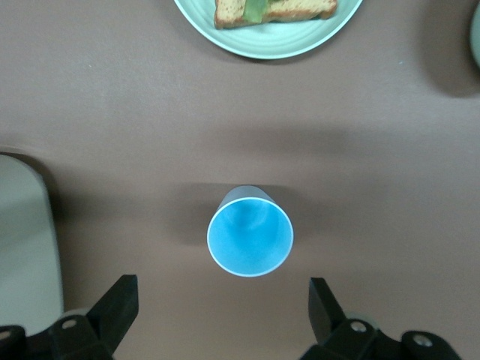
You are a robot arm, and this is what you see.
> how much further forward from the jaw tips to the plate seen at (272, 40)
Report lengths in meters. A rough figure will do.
0.14 meters
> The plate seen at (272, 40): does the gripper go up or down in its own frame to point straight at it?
up
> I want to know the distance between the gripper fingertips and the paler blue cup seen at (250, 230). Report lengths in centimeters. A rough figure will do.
18 centimeters
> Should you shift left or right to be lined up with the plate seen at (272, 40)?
right
